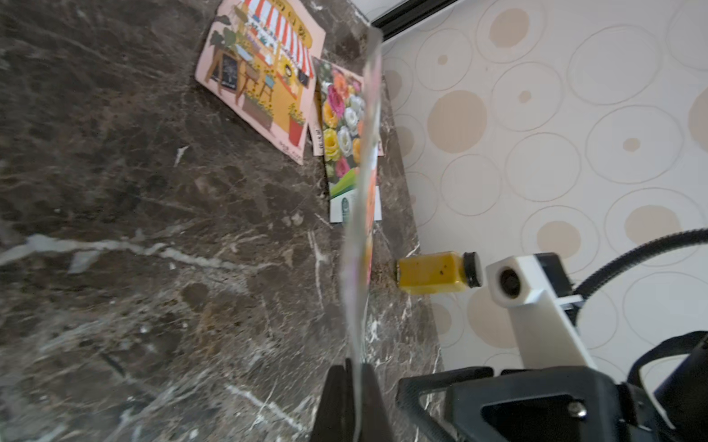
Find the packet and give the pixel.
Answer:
(360, 220)

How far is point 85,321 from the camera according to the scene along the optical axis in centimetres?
13.8

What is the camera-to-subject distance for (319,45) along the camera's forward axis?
13.63 inches

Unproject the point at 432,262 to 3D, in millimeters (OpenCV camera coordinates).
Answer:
(105, 51, 408)

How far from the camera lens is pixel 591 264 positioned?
18.80 inches

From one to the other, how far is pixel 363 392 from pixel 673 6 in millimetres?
633

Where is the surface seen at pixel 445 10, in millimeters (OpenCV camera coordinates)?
(170, -366, 549)

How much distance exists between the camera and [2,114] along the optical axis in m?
0.125

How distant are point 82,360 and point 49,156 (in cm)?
8.8

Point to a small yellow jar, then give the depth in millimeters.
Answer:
(432,272), 403 millimeters

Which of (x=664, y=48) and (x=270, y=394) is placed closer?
(x=270, y=394)

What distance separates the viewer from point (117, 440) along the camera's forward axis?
0.142 meters

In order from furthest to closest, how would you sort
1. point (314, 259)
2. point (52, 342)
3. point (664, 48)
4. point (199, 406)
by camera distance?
point (664, 48) → point (314, 259) → point (199, 406) → point (52, 342)

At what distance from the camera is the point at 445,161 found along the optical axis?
57.1 centimetres

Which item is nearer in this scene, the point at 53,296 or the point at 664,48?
the point at 53,296

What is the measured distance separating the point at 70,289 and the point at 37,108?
8.0 cm

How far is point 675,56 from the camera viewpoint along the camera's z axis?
0.414 metres

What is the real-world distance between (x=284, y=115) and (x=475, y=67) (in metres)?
0.415

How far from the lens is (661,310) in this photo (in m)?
0.443
